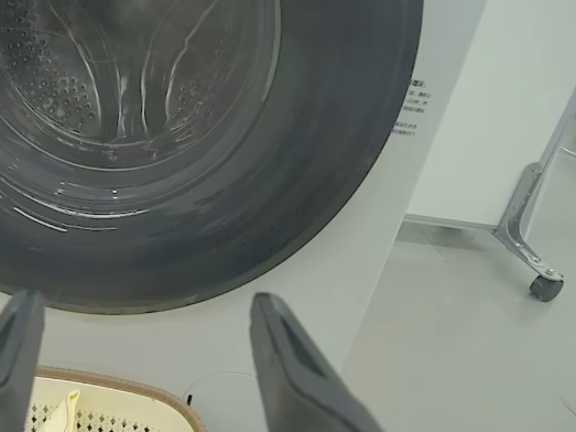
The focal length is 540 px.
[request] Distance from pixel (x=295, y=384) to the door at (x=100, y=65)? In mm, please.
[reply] Roughly 453 mm.
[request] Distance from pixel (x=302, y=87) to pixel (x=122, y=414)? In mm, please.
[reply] Roughly 375 mm.
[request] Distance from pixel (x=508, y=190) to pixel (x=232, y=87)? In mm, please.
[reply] Roughly 1032 mm.
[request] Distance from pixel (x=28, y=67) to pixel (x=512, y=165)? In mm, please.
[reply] Roughly 1128 mm.
